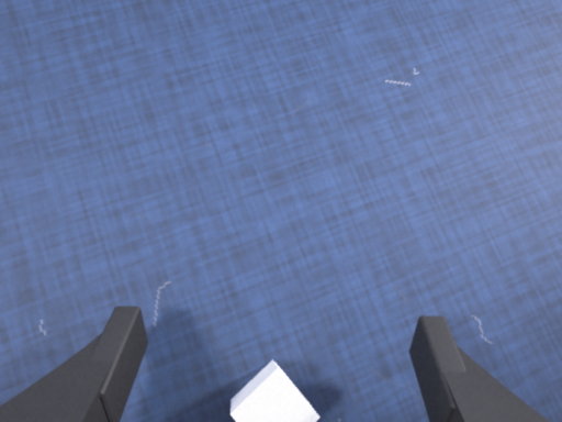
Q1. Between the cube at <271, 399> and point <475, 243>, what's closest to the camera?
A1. the cube at <271, 399>

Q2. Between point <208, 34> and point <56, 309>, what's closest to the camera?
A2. point <56, 309>

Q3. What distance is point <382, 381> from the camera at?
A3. 12.9 cm

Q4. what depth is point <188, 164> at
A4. 13.8 cm

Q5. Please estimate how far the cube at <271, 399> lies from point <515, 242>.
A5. 10.1 cm

